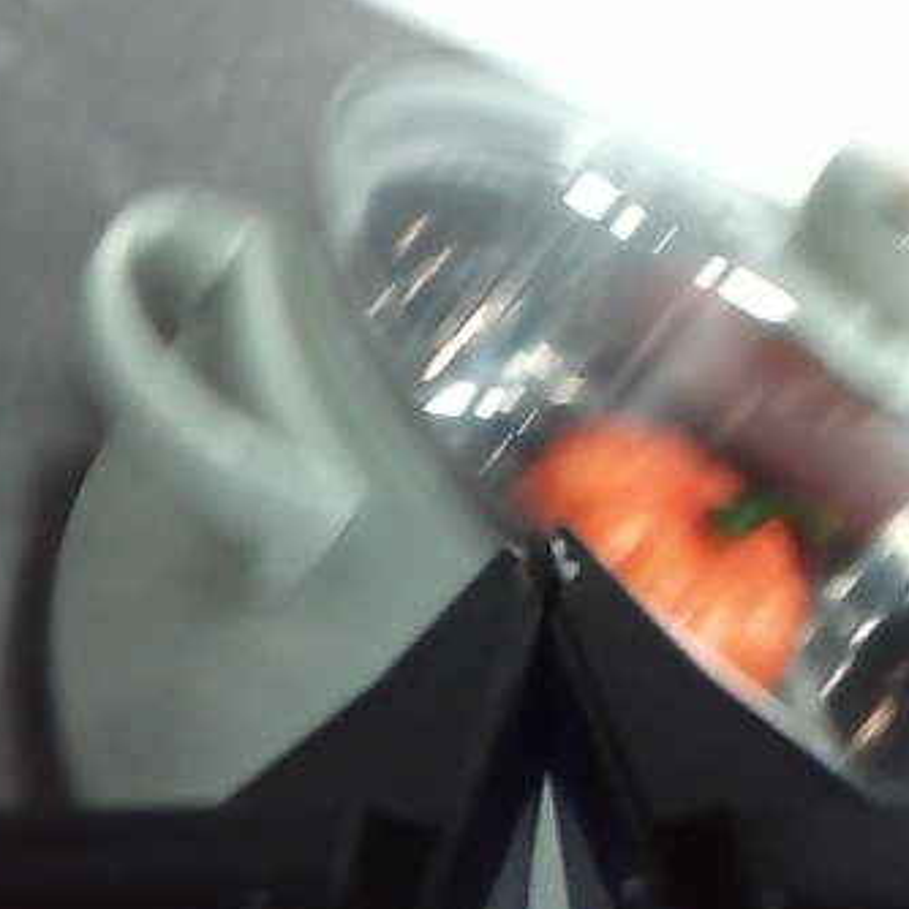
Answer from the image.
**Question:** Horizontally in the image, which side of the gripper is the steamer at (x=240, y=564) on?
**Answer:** left

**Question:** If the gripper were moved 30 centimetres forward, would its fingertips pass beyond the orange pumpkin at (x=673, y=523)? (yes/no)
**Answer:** yes

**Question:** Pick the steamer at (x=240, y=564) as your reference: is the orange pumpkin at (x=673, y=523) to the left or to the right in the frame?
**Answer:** right

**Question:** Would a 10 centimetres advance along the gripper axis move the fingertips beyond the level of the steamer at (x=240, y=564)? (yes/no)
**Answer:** yes

